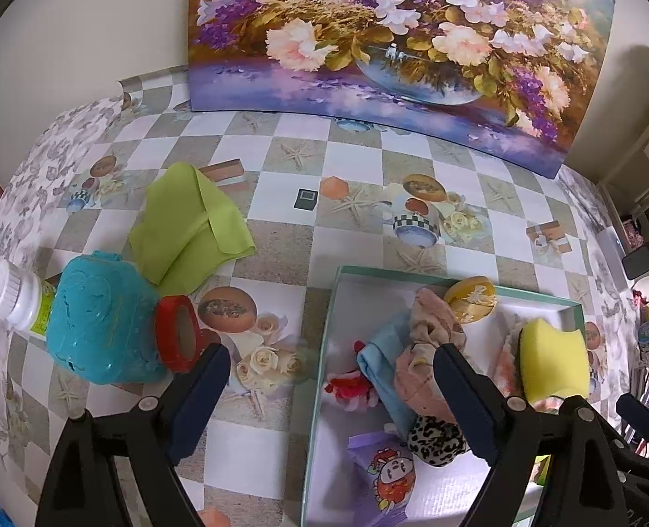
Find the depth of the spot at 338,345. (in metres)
Depth: 0.214 meters.
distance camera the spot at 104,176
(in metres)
It's roughly 0.277 meters from the lens.
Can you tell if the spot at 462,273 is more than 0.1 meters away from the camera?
Yes
